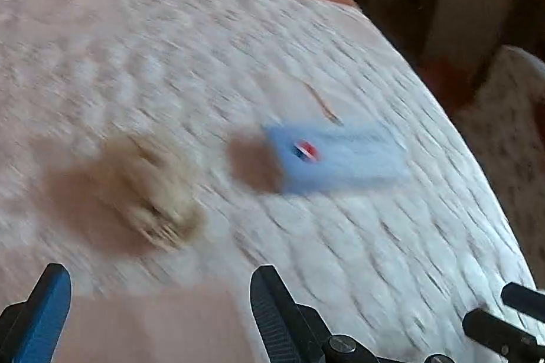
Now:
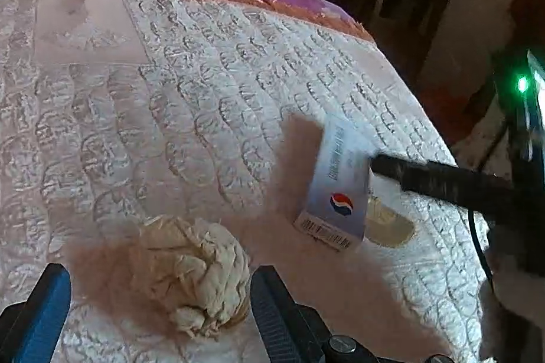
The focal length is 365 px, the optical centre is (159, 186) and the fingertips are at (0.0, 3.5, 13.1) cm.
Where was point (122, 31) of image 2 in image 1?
[105, 9]
